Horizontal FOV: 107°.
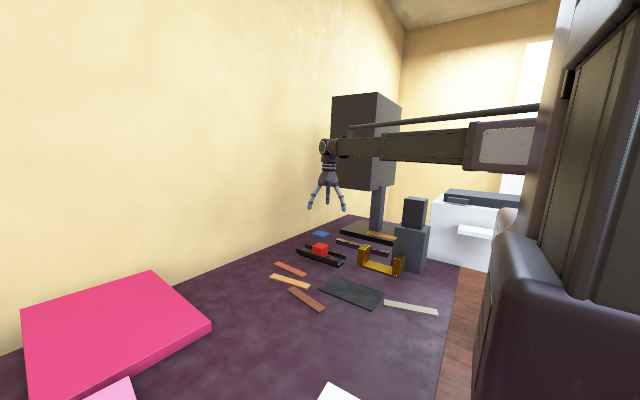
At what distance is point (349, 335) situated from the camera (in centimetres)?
62.9

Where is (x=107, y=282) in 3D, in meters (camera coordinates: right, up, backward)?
(-0.753, -0.292, -0.847)

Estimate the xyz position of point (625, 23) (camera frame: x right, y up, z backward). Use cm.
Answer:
(16.3, 9.4, -12.7)

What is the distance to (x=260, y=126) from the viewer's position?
132.1 cm

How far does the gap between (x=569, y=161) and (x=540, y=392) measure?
0.159 meters

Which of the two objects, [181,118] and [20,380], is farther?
[181,118]

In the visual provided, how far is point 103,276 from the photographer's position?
2.740 ft

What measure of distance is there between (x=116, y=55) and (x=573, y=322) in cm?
117.2

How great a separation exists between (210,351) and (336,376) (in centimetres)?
29.8

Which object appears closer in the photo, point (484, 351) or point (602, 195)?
point (602, 195)

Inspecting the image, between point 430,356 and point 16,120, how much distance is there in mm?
1222

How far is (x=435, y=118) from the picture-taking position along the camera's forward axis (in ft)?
1.862

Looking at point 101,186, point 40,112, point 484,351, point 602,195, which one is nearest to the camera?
point 602,195

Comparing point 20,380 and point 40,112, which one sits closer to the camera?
point 20,380

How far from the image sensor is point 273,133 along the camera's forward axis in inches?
55.46

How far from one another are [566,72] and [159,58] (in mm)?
1130

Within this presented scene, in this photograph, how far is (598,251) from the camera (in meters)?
0.134

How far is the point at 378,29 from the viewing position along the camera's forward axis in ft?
7.855

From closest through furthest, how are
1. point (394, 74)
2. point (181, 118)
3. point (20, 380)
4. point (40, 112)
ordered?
point (20, 380) < point (40, 112) < point (181, 118) < point (394, 74)

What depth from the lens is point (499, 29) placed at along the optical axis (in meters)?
2.525

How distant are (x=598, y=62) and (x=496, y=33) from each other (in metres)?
3.380

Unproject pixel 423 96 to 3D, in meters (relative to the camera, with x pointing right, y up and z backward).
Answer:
(1.304, 1.304, -3.010)

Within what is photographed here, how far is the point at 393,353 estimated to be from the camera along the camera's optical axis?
0.577 m
